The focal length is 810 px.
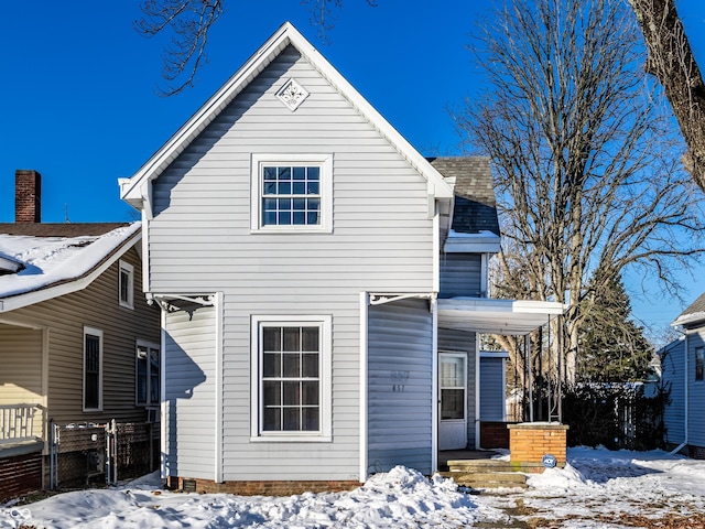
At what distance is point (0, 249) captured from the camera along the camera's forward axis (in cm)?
1491

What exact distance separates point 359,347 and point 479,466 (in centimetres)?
297

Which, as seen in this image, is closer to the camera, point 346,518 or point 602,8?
point 346,518

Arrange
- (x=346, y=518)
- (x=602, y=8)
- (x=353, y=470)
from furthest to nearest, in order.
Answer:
(x=602, y=8) → (x=353, y=470) → (x=346, y=518)

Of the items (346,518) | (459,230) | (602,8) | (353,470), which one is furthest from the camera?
(602,8)

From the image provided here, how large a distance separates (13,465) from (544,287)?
19.0m

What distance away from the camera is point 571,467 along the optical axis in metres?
13.6

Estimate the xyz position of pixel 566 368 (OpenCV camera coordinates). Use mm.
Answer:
(6754, 3281, 25422)

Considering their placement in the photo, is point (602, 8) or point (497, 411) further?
point (602, 8)

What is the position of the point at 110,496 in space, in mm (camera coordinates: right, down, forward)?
(-3270, 3136, 10906)

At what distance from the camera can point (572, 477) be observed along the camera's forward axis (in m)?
13.1

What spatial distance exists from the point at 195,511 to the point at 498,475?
5313 millimetres

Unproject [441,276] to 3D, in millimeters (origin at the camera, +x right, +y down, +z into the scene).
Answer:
(1852, 242, 16844)

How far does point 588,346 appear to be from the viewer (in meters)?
38.0

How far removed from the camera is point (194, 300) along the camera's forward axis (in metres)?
12.5

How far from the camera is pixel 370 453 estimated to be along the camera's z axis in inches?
487

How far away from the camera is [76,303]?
48.0 ft

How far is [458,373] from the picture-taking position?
16922 mm

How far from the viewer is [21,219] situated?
19.8 meters

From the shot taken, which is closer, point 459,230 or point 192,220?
point 192,220

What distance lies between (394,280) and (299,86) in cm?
342

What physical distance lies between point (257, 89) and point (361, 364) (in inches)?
182

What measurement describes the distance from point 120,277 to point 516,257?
16.0 m
